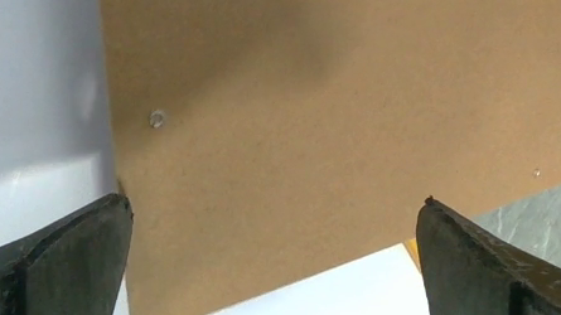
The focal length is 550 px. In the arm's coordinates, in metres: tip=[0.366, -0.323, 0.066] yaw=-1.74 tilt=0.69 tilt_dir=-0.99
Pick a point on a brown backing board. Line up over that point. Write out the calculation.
Brown backing board: pixel (393, 3)
Spot straight below the gripper: (214, 151)
Offset right in the image ≈ 0.071 m
Offset up in the image ≈ 0.043 m
Image right, in the arm's axes = (cos(yaw), sin(yaw)) = (cos(-1.74), sin(-1.74)) = (-0.168, -0.986)
Image up, in the arm's axes = (-sin(yaw), cos(yaw)) = (0.986, -0.168)
Move = offset right × image right + offset up × image up = 0.071 × (-0.168, -0.986) + 0.043 × (0.986, -0.168) = (0.030, -0.077) m
New position = tip + move = (0.366, -0.323) + (0.030, -0.077) = (0.396, -0.400) m
Length of the move = √(0.030² + (-0.077)²) = 0.083 m
Lined up to begin with (within 0.02 m)? 0.083 ≥ 0.02, so no
